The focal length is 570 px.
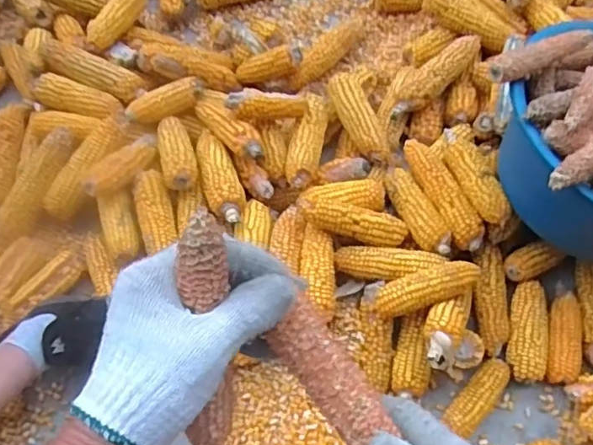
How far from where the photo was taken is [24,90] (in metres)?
0.960

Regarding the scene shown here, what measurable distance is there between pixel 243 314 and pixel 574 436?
592 millimetres

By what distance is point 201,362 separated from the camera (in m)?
0.291

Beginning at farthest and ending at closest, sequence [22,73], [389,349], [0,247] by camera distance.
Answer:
[22,73]
[0,247]
[389,349]

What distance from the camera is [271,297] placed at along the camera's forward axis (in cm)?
31.5

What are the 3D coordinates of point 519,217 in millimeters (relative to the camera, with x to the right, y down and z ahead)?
(302, -6, 775)

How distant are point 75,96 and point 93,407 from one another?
2.372ft

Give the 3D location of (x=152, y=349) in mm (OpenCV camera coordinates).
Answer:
(-75, 66, 294)

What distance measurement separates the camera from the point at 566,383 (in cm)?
73.5

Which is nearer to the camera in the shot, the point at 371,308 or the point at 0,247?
the point at 371,308

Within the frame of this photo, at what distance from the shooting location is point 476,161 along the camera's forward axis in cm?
80.3

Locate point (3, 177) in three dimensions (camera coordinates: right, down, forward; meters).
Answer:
(-0.449, -0.067, 0.892)

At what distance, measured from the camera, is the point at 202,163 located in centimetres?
81.5

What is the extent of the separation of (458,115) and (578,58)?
0.203m

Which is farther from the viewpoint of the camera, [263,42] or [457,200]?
[263,42]

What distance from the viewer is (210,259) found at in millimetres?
303

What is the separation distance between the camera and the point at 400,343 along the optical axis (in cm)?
75.6

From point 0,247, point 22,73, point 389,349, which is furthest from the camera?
point 22,73

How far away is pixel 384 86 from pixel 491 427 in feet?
1.842

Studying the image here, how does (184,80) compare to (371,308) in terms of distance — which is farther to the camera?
(184,80)

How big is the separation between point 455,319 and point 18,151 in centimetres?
70.0

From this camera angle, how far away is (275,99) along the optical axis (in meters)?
0.835

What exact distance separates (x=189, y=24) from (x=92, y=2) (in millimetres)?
168
